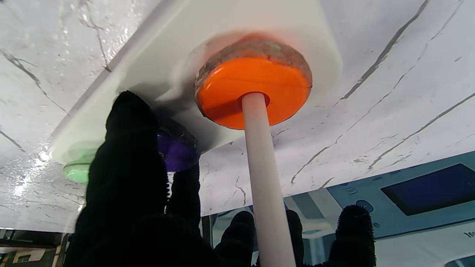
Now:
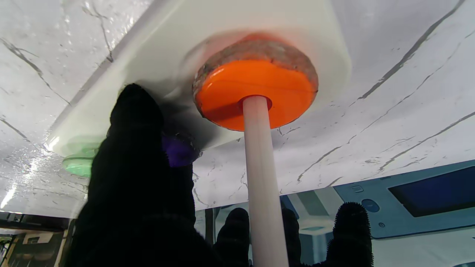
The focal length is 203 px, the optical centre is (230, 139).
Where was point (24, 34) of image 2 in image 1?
[23, 45]
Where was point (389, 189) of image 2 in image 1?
[382, 189]
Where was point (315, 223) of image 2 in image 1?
[312, 226]
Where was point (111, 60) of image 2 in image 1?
[108, 69]
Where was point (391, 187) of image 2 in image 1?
[383, 187]
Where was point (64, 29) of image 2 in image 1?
[62, 40]
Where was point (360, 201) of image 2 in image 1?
[356, 203]
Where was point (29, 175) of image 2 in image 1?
[23, 186]
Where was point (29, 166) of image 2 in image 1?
[22, 177]
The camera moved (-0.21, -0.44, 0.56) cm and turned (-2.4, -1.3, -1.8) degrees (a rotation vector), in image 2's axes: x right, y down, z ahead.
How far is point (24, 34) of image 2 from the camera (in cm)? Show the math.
Match in image 1: (23, 45)
Lens distortion: too large to triangulate
Depth by eye ≈ 8.5 cm
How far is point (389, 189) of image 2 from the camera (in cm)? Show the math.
Match in image 1: (382, 189)
Lens distortion: small
Without the rotation = (382, 189) rotated by (2.4, 1.3, 1.8) degrees = (386, 186)
Shift in x = 386 - 389 = -3 px, too small to triangulate
Depth by eye ≈ 38.9 cm
